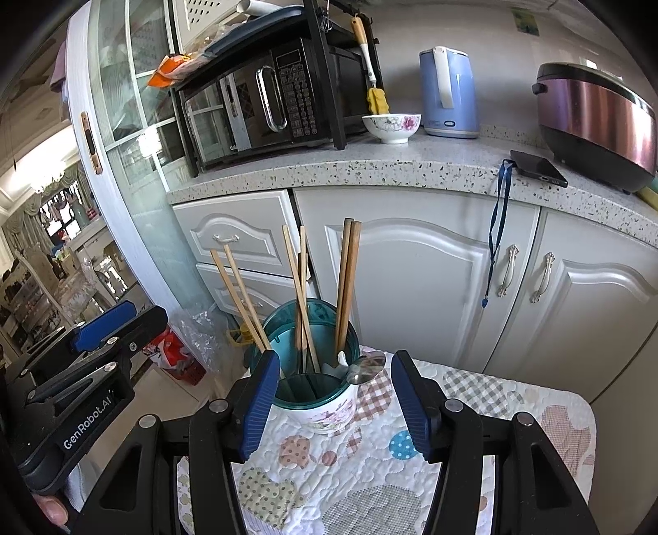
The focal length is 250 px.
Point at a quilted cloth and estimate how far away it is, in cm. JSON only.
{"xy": [362, 480], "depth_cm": 24.6}
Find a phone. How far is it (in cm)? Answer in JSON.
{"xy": [531, 166], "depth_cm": 24.5}
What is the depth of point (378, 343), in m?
0.661
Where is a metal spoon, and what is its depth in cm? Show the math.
Location: (364, 368)
Edges: (345, 378), (385, 359)
Apparent size = √((385 − 345)² + (378 − 359)²) = 44 px
Real size ≈ 4.2 cm
Distance from the camera = focal length × real size / apparent size = 250 × 4.2 / 44 = 23.9 cm
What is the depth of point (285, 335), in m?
0.308
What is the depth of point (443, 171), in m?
0.301
